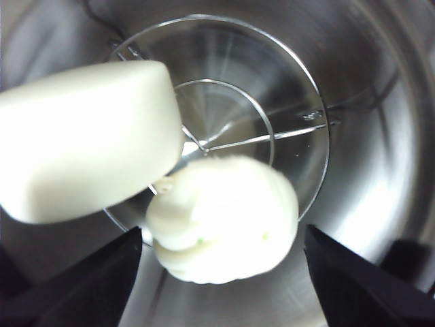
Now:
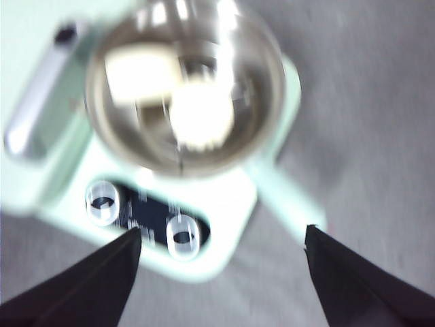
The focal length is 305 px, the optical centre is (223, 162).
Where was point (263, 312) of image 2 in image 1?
out of view
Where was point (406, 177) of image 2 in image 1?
out of view
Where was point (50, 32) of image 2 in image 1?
out of view
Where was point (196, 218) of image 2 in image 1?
out of view
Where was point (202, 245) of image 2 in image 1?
out of view
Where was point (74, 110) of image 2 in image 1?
out of view
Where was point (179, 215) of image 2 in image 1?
out of view
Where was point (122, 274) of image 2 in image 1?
on the gripper
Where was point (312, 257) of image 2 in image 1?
on the gripper
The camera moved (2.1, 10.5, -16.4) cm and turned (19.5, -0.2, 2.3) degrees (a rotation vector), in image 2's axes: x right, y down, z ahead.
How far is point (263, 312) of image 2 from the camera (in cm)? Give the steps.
Match in image 1: out of view, so can't triangulate
Depth by eye ≈ 36.4 cm
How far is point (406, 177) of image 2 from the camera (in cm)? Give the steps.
Match in image 1: out of view, so can't triangulate
Depth by eye ≈ 37.0 cm
